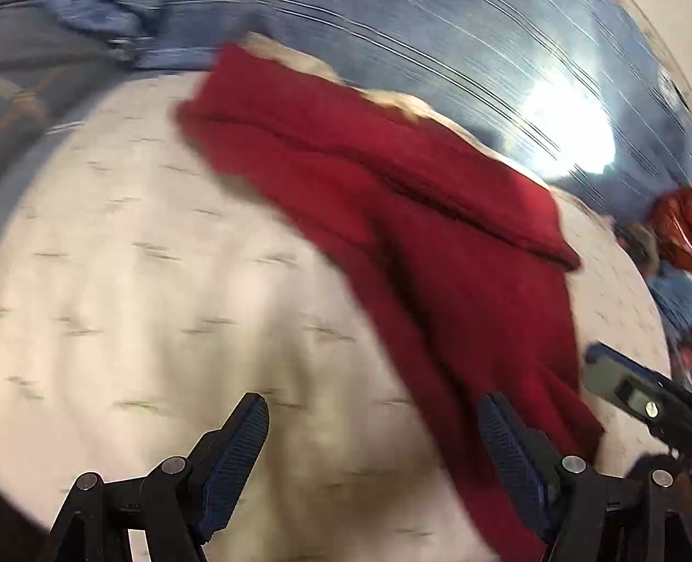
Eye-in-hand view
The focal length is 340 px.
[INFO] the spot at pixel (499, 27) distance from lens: 41.1 cm
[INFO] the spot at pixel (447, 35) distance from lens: 42.1 cm
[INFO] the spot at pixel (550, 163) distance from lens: 57.0 cm
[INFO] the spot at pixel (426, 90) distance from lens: 47.2 cm
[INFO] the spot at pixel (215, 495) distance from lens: 6.8 cm
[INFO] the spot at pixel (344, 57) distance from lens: 42.6 cm
